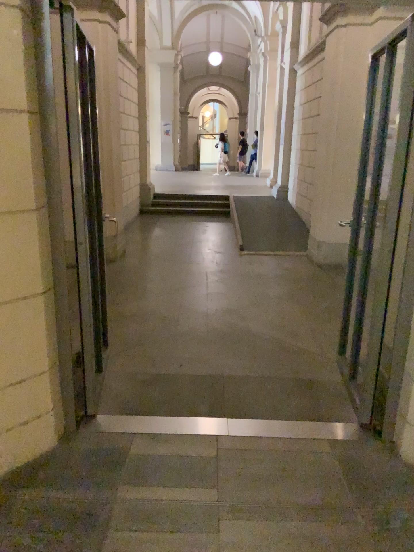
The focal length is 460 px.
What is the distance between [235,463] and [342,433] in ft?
2.15

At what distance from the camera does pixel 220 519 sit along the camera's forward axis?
1925 mm

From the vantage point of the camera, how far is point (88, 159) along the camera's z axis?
2.27 meters

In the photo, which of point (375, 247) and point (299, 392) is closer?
point (375, 247)

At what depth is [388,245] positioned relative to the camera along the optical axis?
2.33m

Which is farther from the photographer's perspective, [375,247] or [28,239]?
[375,247]

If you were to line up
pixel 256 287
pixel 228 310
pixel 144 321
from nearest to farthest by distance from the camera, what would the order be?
pixel 144 321 < pixel 228 310 < pixel 256 287

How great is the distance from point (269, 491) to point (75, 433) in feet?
3.50

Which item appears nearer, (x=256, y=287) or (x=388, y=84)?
(x=388, y=84)

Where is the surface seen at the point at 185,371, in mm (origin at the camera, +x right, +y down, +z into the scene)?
(-143, 698, 3166)

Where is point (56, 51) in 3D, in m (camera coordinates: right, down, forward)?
(-0.67, -0.98, 2.06)

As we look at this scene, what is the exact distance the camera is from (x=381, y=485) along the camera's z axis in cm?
214

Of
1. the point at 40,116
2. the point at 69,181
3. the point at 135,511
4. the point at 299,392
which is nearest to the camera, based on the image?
the point at 135,511

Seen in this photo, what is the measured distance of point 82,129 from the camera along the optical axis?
7.23ft

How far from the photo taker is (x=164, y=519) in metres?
1.91

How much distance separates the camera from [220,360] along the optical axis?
3.34 metres

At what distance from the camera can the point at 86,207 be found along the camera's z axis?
2.32 meters

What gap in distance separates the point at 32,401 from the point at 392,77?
2.50 meters

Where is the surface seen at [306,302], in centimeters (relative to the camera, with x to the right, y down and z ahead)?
(100, 32, 457)

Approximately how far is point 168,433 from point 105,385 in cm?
65

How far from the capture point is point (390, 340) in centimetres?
242

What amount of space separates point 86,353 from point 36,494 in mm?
727

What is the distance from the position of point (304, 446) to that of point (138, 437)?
0.88 m
